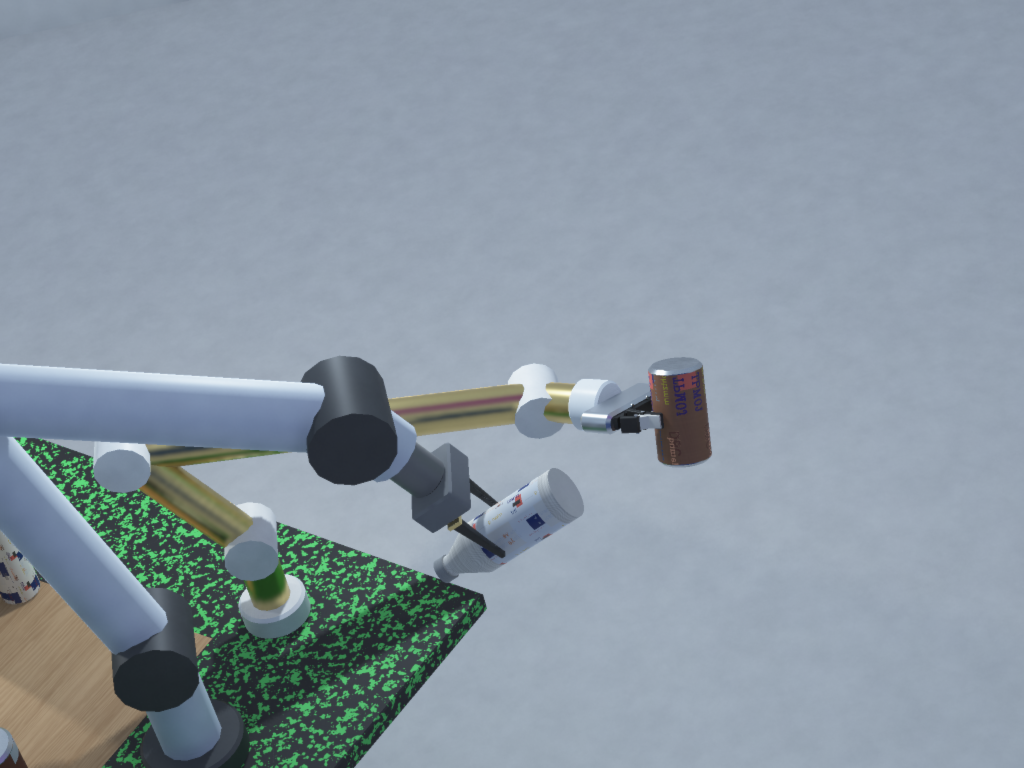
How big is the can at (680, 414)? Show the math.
Physical size ≈ 13.0 cm
Opposite edges: (674, 358), (686, 466)
Size in pixels = √((686 − 674)² + (466 − 358)²) = 109 px
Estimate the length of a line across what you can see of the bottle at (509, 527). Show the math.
Physical size ≈ 19.4 cm
Opposite edges: (437, 574), (575, 486)
Size in pixels = √((575 − 437)² + (574 − 486)²) = 164 px
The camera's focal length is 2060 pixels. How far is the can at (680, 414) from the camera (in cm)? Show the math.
Depth = focal length × physical size / size in pixels = 2060 × 13.0 / 109 = 245.7 cm
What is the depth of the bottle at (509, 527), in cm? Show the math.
Depth = focal length × physical size / size in pixels = 2060 × 19.4 / 164 = 243.7 cm
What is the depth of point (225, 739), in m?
2.424
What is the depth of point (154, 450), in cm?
242.0
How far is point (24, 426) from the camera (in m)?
2.086
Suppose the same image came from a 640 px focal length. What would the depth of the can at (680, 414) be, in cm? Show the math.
Depth = focal length × physical size / size in pixels = 640 × 13.0 / 109 = 76.3 cm
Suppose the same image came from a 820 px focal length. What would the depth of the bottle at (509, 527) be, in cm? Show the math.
Depth = focal length × physical size / size in pixels = 820 × 19.4 / 164 = 97.0 cm
